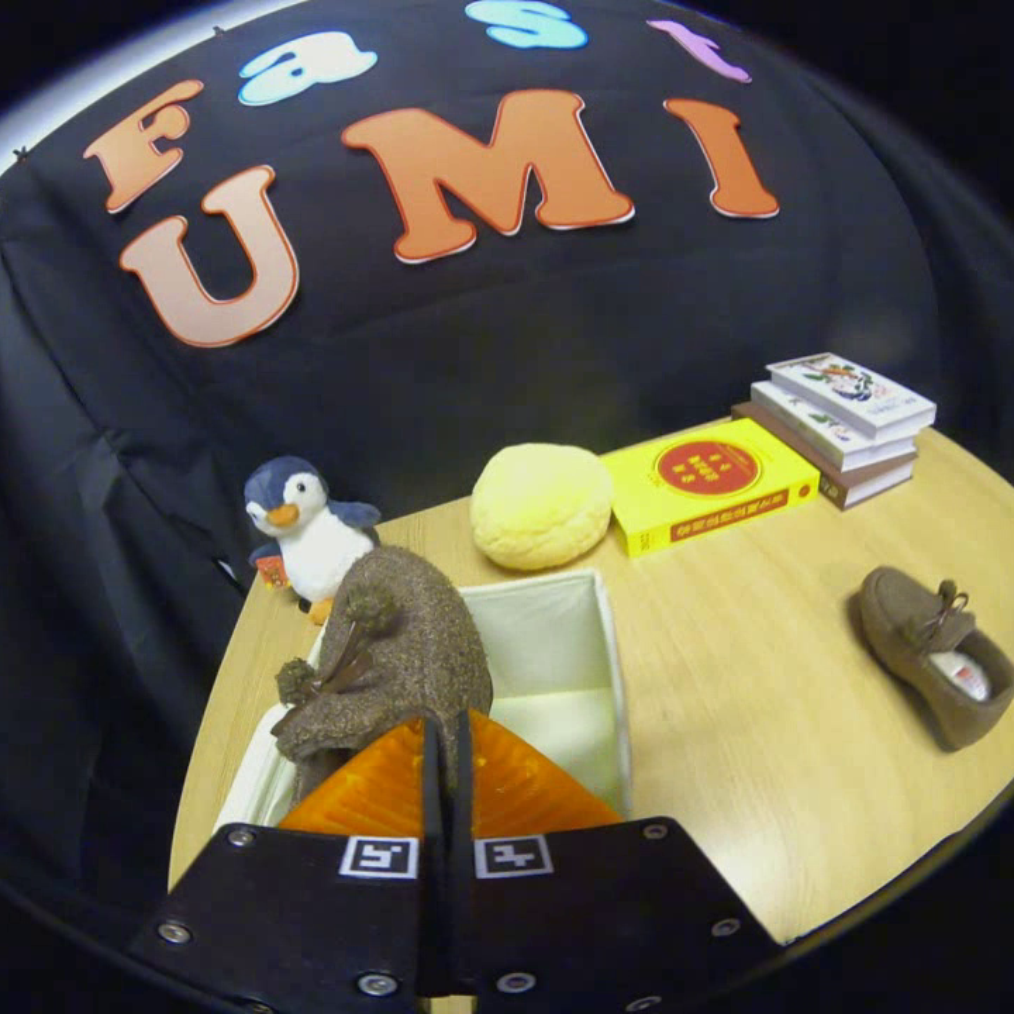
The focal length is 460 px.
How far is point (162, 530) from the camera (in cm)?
82.2
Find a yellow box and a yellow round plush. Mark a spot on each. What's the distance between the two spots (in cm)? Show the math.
Yellow box: pixel (706, 483), depth ≈ 49.0 cm
Yellow round plush: pixel (540, 504), depth ≈ 46.3 cm
Difference in the image plane ≈ 21.7 cm
Depth difference = 49.0 - 46.3 = 2.7 cm
Straight-line distance = √(difference in the image plane² + depth difference²) = √(21.7² + 2.7²) = 21.9 cm
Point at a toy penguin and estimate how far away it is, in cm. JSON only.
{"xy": [307, 533], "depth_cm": 53.1}
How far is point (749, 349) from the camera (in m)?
0.618
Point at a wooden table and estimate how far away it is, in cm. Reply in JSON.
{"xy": [773, 762], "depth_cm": 23.0}
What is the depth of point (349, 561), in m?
0.553
